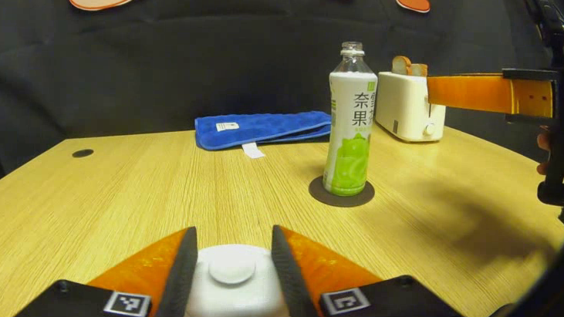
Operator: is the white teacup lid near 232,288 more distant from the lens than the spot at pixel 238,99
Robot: nope
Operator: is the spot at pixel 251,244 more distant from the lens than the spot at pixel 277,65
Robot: nope
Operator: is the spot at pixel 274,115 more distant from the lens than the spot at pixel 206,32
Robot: yep
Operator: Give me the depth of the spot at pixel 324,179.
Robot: 36.2 cm
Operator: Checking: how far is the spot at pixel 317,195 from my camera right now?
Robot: 34.3 cm
